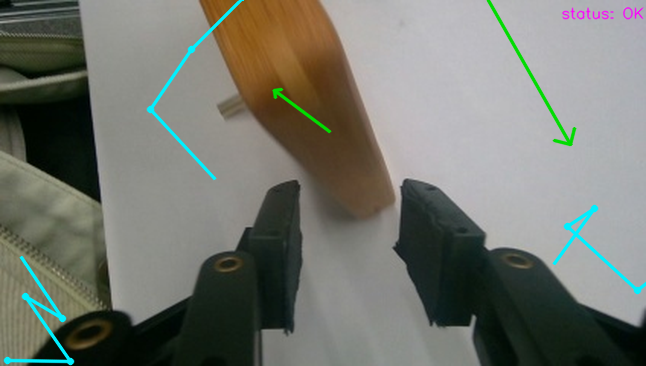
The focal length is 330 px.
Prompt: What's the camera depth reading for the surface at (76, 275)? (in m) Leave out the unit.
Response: 0.179

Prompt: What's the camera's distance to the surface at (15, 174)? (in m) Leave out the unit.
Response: 0.176

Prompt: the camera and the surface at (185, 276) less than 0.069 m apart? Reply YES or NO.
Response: NO

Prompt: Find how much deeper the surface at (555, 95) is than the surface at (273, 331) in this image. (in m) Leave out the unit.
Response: 0.087

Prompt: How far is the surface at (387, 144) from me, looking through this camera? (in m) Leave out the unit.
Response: 0.193

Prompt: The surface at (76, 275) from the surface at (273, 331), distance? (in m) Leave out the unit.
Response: 0.119

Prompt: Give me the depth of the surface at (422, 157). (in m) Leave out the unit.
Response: 0.192

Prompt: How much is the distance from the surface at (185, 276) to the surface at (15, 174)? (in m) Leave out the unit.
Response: 0.116

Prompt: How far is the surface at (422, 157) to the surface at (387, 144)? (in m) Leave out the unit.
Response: 0.022

